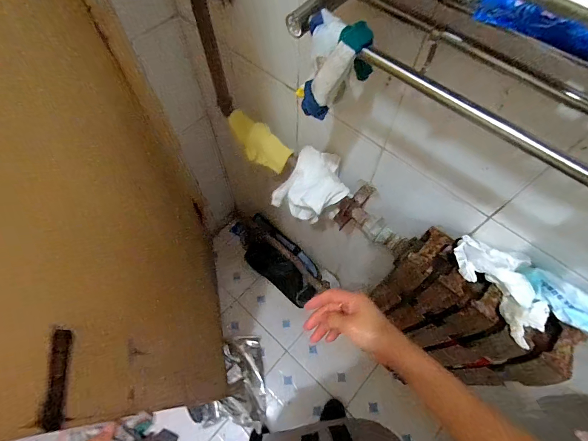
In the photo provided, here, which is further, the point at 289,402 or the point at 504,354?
the point at 289,402

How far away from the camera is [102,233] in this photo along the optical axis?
93.2 cm

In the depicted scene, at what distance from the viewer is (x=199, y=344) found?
125.9cm

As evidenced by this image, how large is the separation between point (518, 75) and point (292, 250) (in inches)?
41.92

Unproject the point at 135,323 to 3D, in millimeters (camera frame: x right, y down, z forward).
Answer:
(-521, 338, 1059)

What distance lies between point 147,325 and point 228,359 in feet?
1.228

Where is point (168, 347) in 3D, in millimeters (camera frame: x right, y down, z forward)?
(-451, 457, 1163)

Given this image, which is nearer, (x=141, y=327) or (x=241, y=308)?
(x=141, y=327)

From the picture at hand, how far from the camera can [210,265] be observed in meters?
1.410

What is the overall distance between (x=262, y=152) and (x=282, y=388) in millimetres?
1003

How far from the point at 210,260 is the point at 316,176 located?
3.031 feet

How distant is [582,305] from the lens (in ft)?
1.448

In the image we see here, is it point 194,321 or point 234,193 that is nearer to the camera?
point 194,321

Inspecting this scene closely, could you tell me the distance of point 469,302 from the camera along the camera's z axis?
1.616 feet

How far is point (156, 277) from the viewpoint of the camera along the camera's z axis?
3.809ft

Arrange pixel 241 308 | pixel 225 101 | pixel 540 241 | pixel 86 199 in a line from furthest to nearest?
pixel 241 308, pixel 86 199, pixel 225 101, pixel 540 241

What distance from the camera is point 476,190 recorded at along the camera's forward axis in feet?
1.597

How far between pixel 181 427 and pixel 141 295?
530mm

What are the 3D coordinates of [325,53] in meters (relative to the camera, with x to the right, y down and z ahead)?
(0.033, -0.175, 0.339)

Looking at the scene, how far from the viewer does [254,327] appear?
4.488ft

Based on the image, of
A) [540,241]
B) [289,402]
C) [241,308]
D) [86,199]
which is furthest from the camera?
[241,308]

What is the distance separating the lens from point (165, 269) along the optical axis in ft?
3.946

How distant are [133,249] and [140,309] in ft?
0.679
